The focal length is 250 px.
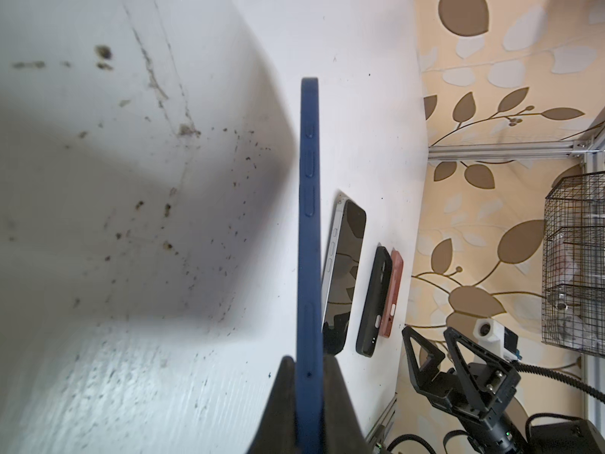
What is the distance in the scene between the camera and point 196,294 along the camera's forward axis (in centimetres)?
12.0

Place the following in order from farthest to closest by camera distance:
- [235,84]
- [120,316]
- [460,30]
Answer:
[460,30], [235,84], [120,316]

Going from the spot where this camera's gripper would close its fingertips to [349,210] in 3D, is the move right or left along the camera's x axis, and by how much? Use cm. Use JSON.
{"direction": "right", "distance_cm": 4.4}

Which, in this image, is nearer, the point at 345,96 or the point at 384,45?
the point at 345,96

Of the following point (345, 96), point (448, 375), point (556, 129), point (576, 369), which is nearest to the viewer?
point (345, 96)

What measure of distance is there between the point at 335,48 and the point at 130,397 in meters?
0.25

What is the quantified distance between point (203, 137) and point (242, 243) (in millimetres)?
54

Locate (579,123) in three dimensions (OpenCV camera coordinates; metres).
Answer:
(0.706, -0.246, 0.621)

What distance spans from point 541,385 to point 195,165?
886 millimetres

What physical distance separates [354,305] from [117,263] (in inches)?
10.89

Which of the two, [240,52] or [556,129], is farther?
[556,129]

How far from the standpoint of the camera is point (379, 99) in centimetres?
32.7

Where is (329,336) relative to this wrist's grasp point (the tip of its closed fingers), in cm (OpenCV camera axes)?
(2.3, 4.6, 14.4)

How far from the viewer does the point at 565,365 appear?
23.25 inches

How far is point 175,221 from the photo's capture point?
10.8 cm

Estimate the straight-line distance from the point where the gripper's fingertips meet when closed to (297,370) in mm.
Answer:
28

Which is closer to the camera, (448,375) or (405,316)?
(448,375)

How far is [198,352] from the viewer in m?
0.12

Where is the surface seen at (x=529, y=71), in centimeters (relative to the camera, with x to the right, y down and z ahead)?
(49.6, -31.7, 53.7)

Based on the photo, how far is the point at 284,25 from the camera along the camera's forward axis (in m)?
0.15

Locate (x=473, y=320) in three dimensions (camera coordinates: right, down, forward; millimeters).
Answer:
(486, 248, 701)

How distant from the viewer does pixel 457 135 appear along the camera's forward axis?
776 millimetres

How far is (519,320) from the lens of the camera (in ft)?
2.15

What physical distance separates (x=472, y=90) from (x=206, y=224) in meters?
0.75

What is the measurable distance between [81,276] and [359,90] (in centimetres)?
26.9

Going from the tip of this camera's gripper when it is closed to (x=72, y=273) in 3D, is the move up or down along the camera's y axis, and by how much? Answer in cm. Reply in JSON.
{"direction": "up", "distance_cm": 3.7}

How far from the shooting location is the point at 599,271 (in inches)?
22.81
